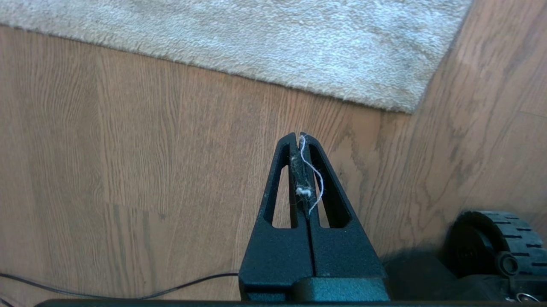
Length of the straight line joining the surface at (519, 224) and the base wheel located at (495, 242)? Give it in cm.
Approximately 4.3 cm.
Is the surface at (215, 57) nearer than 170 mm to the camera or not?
no
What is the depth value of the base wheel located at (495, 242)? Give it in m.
It's about 0.402 m away.
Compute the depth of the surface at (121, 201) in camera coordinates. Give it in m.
0.523 m, roughly.
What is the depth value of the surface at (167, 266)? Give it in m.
0.582 m from the camera.
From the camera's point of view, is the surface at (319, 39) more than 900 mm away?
no
